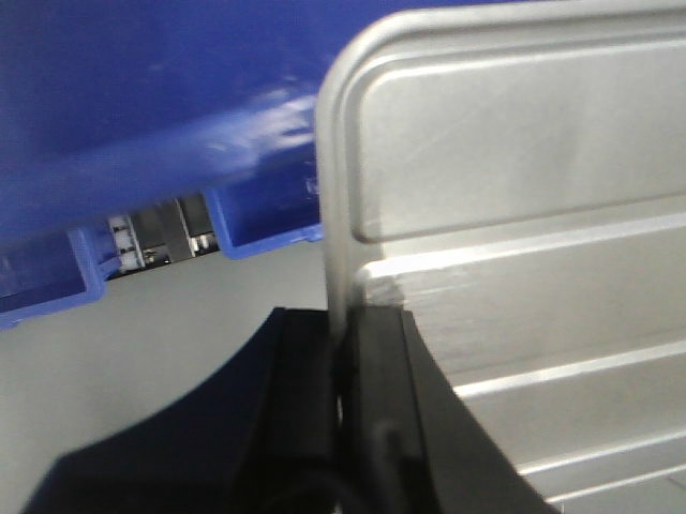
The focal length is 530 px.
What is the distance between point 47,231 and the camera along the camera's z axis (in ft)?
0.429

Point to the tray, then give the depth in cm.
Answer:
[516,192], 12.4 cm

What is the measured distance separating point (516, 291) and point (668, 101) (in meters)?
0.059

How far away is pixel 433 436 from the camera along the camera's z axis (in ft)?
0.242

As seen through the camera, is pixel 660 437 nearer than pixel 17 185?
No

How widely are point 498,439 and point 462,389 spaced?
0.083 ft

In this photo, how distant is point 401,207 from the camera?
0.120 m

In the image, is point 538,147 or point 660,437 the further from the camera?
point 660,437

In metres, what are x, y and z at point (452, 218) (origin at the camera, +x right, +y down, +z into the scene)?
(0.028, -0.003, 0.123)

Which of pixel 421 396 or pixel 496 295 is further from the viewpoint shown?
pixel 496 295

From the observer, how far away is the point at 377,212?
0.119 metres

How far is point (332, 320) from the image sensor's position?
0.106 metres

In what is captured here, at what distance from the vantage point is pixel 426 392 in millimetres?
84

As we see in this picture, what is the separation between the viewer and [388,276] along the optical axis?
0.411ft

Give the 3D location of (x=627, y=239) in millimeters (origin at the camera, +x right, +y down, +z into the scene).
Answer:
(81, 2, 145)

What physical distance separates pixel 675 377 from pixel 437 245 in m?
0.105

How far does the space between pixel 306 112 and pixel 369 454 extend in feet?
0.283

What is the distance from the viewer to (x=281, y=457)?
70 mm
